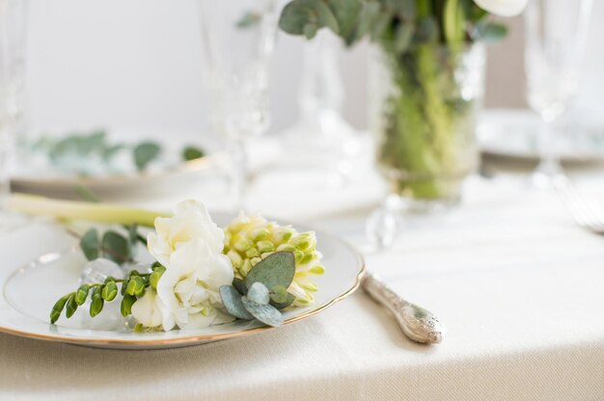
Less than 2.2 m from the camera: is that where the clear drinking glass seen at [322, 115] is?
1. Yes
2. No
1. Yes
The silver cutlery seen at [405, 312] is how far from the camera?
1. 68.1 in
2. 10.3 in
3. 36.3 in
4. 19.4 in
3. 36.3 in
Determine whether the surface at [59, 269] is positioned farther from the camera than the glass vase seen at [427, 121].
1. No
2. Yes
1. No
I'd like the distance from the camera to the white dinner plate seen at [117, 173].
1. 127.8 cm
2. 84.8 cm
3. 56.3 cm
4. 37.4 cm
1. 127.8 cm
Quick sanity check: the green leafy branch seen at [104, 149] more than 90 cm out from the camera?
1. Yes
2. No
1. Yes
